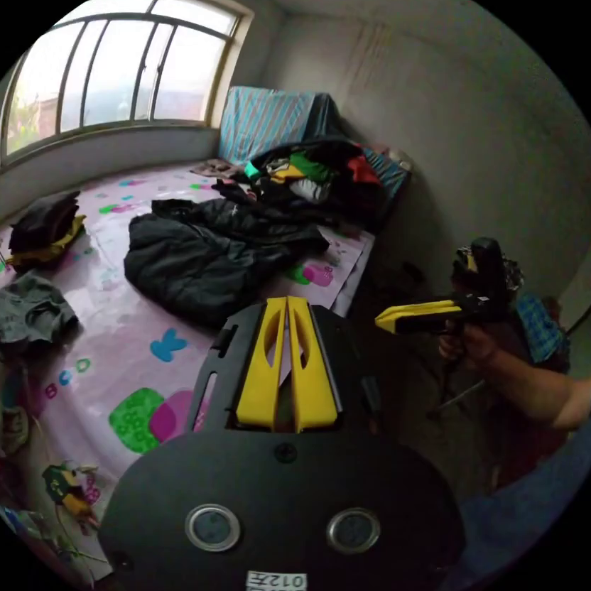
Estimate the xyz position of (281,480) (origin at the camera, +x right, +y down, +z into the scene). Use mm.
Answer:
(-3, 48, 38)

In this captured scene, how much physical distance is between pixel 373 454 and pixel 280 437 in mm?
28

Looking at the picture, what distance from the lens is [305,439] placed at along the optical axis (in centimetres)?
4.9

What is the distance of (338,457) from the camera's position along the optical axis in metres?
0.044

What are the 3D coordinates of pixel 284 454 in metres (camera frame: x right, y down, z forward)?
(-0.002, 0.047, 0.048)

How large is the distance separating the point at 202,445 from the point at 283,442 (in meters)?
0.024

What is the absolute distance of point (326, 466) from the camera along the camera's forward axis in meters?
0.042

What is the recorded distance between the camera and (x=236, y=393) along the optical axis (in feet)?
0.219

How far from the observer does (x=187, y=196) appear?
0.925 m

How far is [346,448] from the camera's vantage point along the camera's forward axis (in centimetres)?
4.7

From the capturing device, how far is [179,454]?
4.0cm

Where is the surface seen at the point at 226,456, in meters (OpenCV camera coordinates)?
(-0.018, 0.045, 0.042)

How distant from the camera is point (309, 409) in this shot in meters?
0.064

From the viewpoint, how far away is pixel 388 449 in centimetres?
4.5
